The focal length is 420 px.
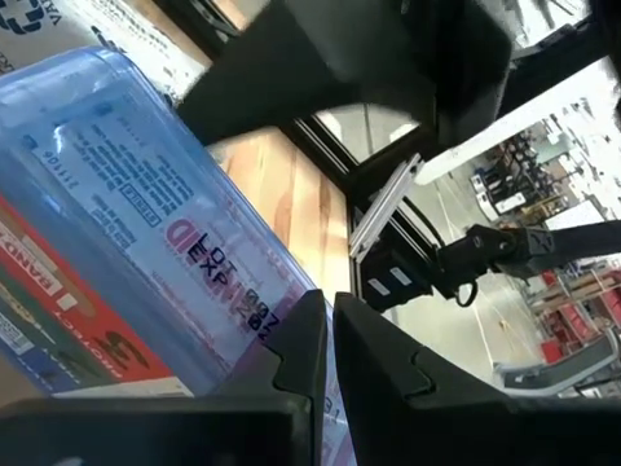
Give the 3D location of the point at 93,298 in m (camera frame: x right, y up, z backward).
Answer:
(-0.050, -0.015, -0.094)

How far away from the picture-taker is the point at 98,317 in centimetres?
9.8

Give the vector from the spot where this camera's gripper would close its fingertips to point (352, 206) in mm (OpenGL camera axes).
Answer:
(45, 52, -394)

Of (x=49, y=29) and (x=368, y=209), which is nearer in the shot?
(x=49, y=29)

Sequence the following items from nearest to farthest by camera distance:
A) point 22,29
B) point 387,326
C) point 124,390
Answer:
point 387,326 < point 124,390 < point 22,29

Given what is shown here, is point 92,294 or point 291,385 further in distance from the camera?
point 92,294

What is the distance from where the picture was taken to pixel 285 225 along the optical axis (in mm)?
366

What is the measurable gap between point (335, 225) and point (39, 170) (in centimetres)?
37.1

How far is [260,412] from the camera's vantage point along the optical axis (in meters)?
0.03

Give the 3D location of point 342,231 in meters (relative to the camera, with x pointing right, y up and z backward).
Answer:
(0.033, 0.002, -0.451)

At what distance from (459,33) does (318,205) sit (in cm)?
32.2

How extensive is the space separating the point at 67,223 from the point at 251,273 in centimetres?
4.4

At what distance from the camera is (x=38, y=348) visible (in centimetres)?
11.8

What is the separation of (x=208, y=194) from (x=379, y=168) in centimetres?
40.6

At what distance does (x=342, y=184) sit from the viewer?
1.634 feet

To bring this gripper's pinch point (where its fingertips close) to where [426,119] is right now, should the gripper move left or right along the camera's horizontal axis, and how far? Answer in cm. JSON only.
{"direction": "right", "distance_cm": 2.9}

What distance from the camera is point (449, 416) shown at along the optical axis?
0.04 m

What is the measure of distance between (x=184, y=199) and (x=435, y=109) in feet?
0.24

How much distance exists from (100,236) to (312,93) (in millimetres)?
68

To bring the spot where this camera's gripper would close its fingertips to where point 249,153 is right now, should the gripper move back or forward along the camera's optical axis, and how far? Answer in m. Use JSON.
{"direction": "forward", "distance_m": 0.266}

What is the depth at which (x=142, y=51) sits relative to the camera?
0.825 ft

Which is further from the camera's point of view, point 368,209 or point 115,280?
point 368,209

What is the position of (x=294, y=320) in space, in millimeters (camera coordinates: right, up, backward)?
(-3, -18, -85)

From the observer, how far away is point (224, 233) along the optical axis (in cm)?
10.4

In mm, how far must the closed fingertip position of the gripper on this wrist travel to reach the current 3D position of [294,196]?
301

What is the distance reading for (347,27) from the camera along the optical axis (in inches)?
4.67

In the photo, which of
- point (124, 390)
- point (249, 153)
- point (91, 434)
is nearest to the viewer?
point (91, 434)
